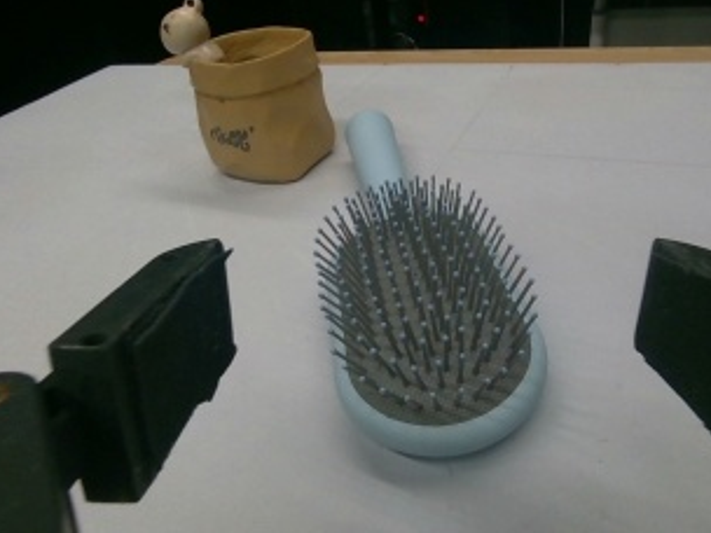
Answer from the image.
camera to the counter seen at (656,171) distance pls
Tell me briefly. -> Approximately 26.0 cm.
open gripper how much for the tan pouch? Tell me briefly. -> The tan pouch: about 7.5 cm.
Along the viewing direction, how far away is the tan pouch? Tell me briefly. -> 28.4 cm or so.
